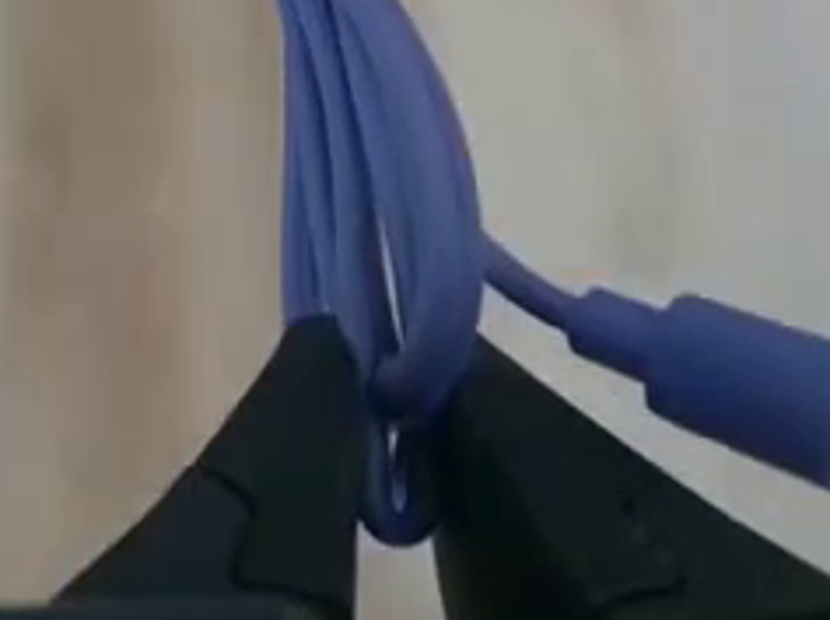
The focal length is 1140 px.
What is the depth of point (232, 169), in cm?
21.2
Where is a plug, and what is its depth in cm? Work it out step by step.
Pixel: (758, 383)
Edges: (748, 453), (798, 329)
Size in the image = √((798 - 748)² + (453 - 329)²) = 134 px
Physical size ≈ 1.2 cm
Distance from the camera = focal length · physical size / size in the image = 1140 · 1.2 / 134 = 10.2 cm
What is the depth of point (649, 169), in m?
0.220
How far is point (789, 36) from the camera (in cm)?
23.4
